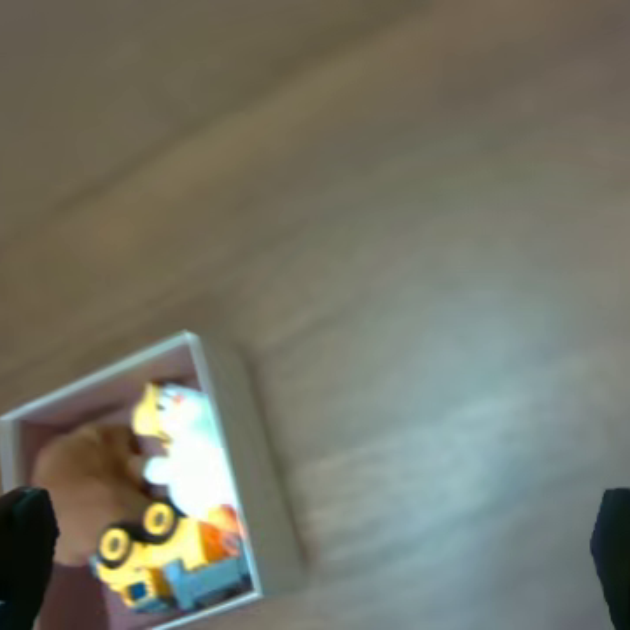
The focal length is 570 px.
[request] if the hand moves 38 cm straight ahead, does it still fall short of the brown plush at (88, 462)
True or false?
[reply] false
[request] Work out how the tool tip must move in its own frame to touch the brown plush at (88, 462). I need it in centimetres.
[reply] The gripper should go 18.5 cm left, 22.9 cm down and 29.3 cm forward.
